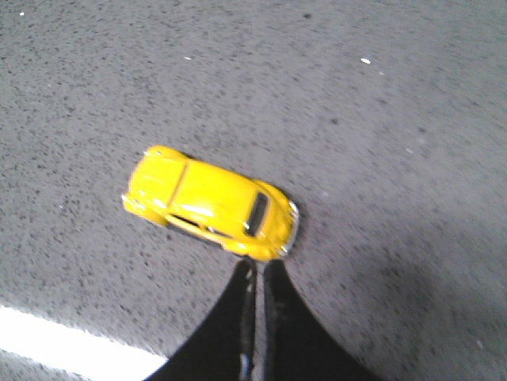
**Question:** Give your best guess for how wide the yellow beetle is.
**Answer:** 4.3 centimetres

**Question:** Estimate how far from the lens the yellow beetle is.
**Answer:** 22.2 centimetres

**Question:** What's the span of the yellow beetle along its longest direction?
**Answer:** 10.9 centimetres

